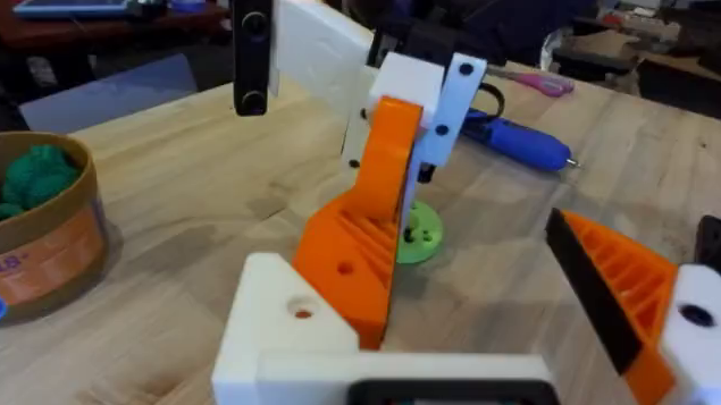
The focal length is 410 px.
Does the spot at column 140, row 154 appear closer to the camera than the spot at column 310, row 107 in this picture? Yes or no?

Yes.

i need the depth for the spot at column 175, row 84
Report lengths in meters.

1.579

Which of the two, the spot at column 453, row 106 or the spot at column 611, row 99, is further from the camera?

spot at column 611, row 99

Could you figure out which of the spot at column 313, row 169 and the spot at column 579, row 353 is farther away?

spot at column 313, row 169

